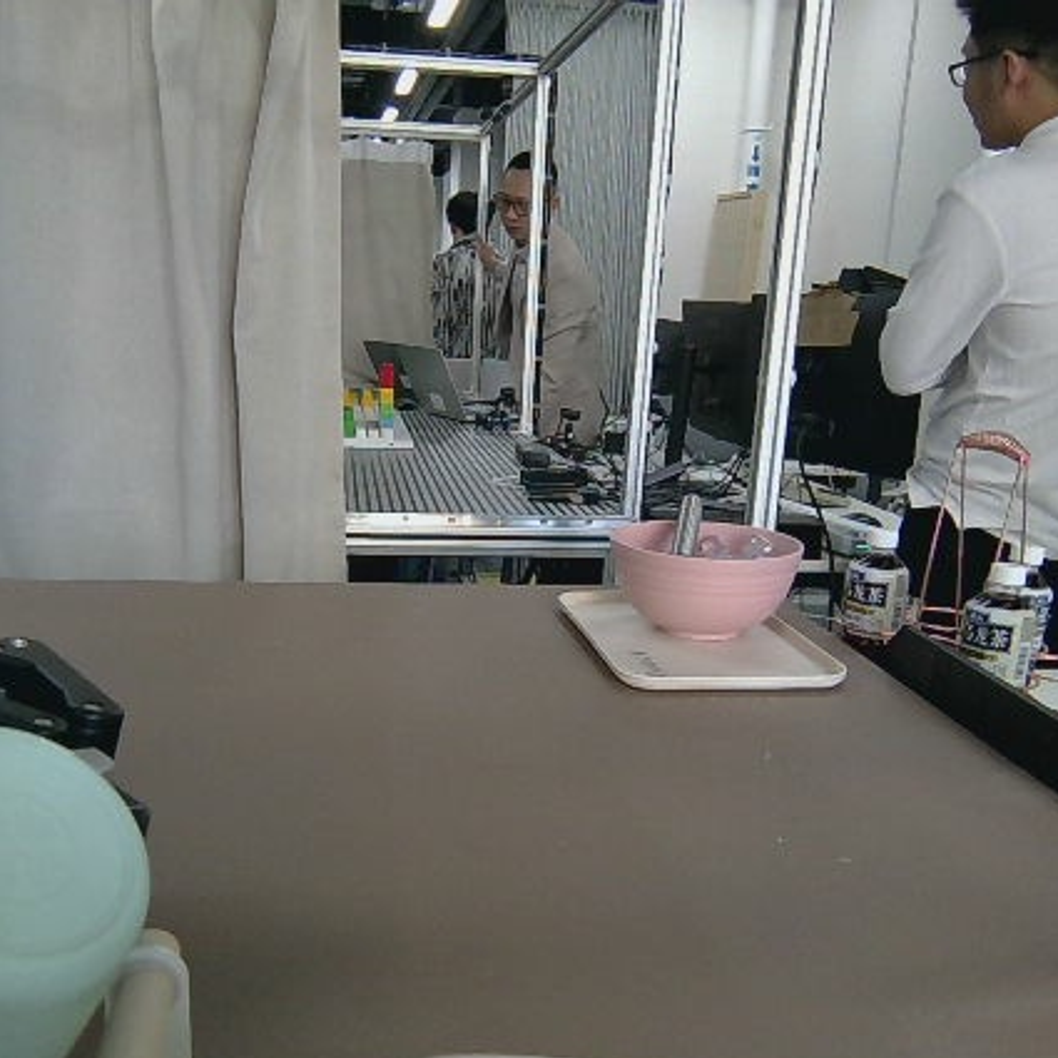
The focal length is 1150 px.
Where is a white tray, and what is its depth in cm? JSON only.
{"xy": [767, 658], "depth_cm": 112.2}
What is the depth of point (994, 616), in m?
1.055
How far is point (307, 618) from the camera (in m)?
1.218
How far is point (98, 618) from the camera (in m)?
1.188
